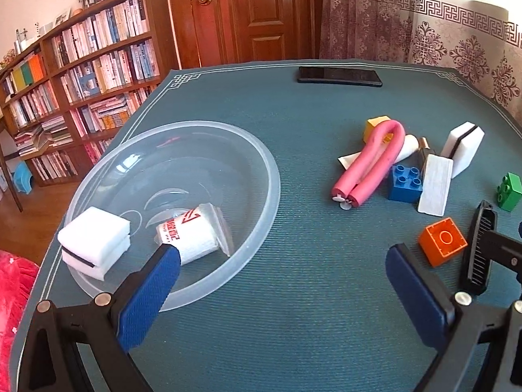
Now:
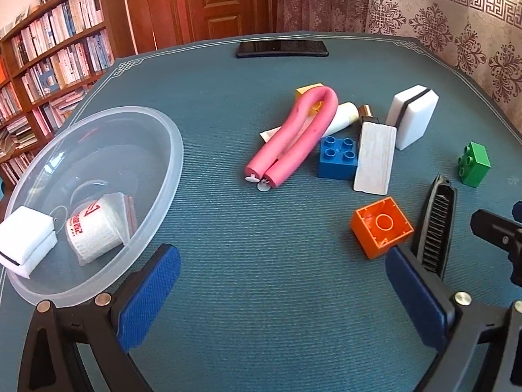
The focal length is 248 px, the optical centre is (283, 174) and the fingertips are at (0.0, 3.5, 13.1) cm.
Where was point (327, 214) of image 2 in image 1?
[398, 231]
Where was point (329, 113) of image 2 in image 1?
[399, 145]
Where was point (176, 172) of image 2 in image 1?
[276, 190]
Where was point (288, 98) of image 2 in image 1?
[354, 127]
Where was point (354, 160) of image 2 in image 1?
[420, 186]
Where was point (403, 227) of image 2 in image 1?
[459, 241]
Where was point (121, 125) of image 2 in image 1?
[200, 138]
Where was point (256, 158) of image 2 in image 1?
[341, 181]
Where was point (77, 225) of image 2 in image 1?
[174, 232]
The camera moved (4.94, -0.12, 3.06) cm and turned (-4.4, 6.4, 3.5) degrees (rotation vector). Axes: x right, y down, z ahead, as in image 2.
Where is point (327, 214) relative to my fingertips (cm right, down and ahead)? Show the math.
In image 1: (398, 231)
Lens distortion: too large to triangulate
Depth ≈ 18.3 cm
Right of the camera = (x − centre x) × depth ÷ focal length = (327 − 283) × 18.3 ÷ 248 = 3.2 cm
Down from the camera = (y − centre y) × depth ÷ focal length = (214 − 174) × 18.3 ÷ 248 = 3.0 cm
From the fingertips = (right, down, depth) − fingertips = (3.2, 3.0, 18.3) − (0.0, 3.5, 13.1) = (3.2, -0.5, 5.2) cm
If I closed now, would that point be between the fingertips? no
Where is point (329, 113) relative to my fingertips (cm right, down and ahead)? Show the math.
In image 1: (399, 145)
Lens distortion: too large to triangulate
Depth ≈ 21.3 cm
Right of the camera ≈ 4.2 cm
Down from the camera ≈ -5.4 cm
From the fingertips = (right, down, depth) − fingertips = (4.2, -5.4, 21.3) − (0.0, 3.5, 13.1) = (4.2, -8.9, 8.2) cm
If I closed now, would that point be between the fingertips? no
